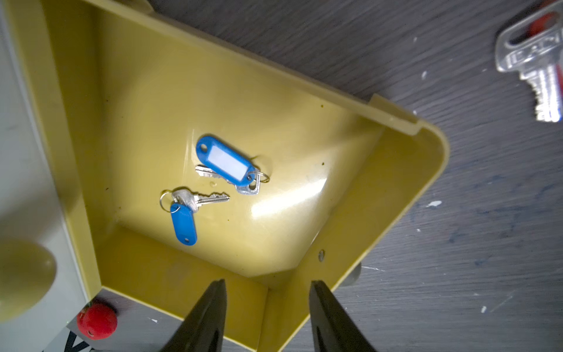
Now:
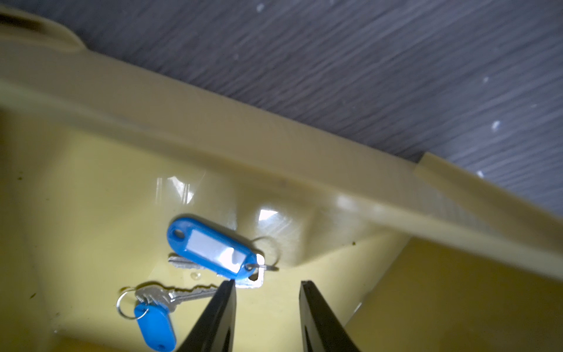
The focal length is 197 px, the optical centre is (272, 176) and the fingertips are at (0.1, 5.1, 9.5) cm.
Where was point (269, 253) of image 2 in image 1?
[263, 169]
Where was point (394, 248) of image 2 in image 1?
[352, 168]
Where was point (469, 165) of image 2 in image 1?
[407, 105]
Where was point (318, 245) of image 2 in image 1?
[297, 163]
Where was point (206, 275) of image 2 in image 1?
[220, 184]
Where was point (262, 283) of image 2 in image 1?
[258, 192]
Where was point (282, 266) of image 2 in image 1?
[272, 179]
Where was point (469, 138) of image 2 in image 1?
[405, 84]
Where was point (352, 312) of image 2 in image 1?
[322, 223]
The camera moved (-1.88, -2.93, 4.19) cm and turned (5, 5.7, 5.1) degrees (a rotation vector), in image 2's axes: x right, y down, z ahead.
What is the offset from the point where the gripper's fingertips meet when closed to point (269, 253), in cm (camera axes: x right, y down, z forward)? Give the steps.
Match in image 1: (263, 169)
Lens distortion: small, but non-square pixels can throw off triangulation
Depth ≈ 10.5 cm
Right of the camera ≈ -0.2 cm
Down from the camera ≈ 3.8 cm
From the fingertips = (right, down, depth) - fingertips = (-0.2, 3.8, 10.5) - (0.1, 5.1, 9.5) = (-0.3, -1.3, 1.0) cm
Between the fingers? maybe
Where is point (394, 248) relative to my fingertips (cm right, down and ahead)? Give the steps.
Match in image 1: (352, 168)
Lens distortion: small, but non-square pixels can throw off triangulation
Depth ≈ 9.7 cm
Right of the camera ≈ 6.0 cm
Down from the camera ≈ 3.3 cm
From the fingertips = (right, down, depth) - fingertips = (6.0, 3.3, 9.7) - (0.1, 5.1, 9.5) = (5.9, -1.8, 0.2) cm
Between the fingers? no
